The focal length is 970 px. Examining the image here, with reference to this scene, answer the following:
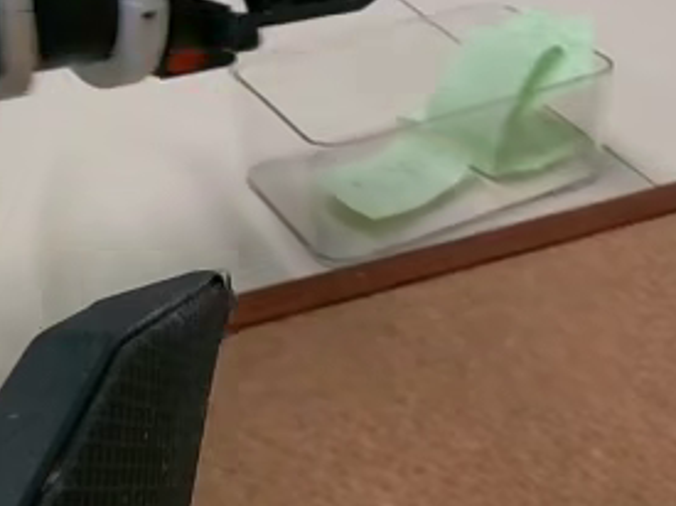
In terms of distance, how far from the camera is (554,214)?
375mm

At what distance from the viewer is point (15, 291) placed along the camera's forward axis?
375 millimetres

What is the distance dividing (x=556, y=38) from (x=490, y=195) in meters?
0.079

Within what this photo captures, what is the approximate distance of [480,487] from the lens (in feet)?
0.878

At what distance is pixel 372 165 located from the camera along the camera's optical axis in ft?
1.404

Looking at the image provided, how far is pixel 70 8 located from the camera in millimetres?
282

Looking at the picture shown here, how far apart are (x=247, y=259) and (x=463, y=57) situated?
14.4 cm

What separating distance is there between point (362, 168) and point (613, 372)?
0.164 m

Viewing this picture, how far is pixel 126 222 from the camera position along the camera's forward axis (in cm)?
41.3

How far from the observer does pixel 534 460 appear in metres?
0.274

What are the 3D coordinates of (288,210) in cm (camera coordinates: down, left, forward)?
(-1.8, 2.0, 41.2)

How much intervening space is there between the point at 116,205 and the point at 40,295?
6.6 centimetres

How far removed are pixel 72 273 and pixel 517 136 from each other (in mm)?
191

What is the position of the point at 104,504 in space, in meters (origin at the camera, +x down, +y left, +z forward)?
(0.018, 0.016, 0.072)

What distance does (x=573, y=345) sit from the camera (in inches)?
12.36

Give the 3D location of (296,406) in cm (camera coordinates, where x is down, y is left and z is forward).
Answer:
(4.6, 1.2, 30.0)

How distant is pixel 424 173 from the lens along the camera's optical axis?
16.80 inches
